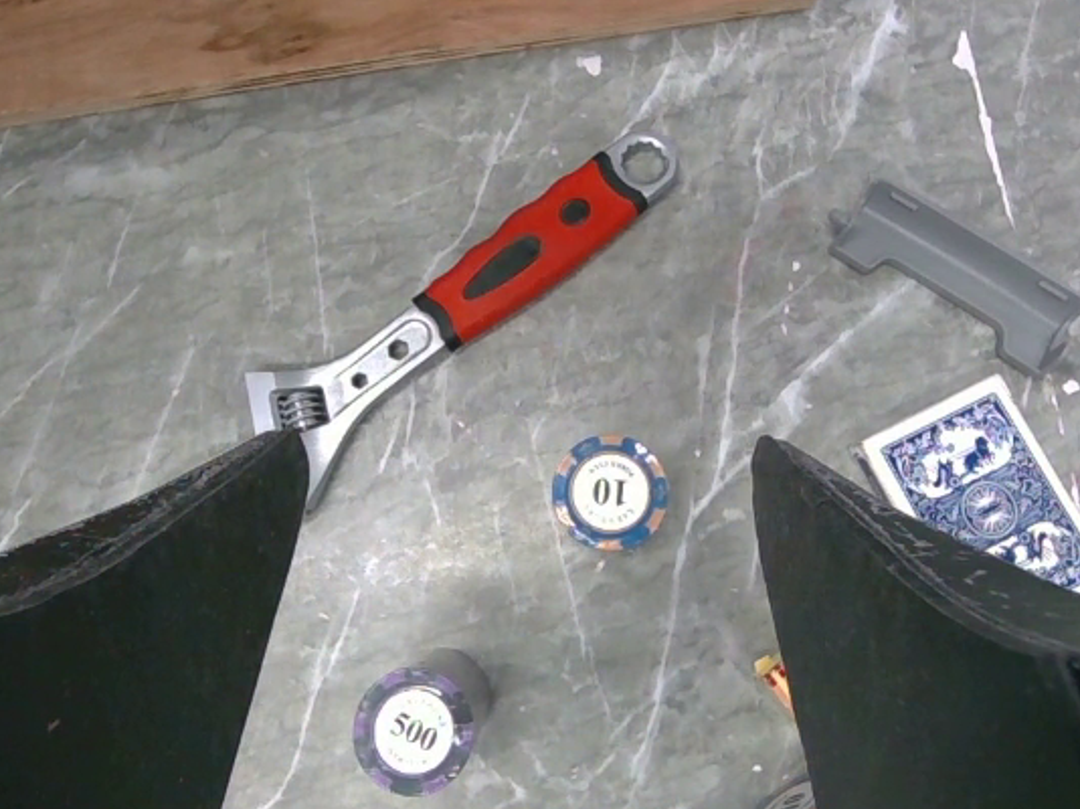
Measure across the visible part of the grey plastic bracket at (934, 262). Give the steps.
Real size ≈ 10.4 cm
Endpoints: (857, 215), (1066, 342)
Size in pixels = √((1066 - 857)² + (342 - 215)²) = 245 px
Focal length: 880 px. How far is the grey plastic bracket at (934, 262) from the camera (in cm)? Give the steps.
Depth = focal length · real size / size in pixels = 880 · 10.4 / 245 = 37.4 cm
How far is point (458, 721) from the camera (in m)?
0.287
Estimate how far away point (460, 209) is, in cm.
40.0
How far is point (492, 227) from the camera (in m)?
0.397
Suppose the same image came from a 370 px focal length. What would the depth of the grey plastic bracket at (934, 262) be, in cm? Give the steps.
Depth = focal length · real size / size in pixels = 370 · 10.4 / 245 = 15.7 cm
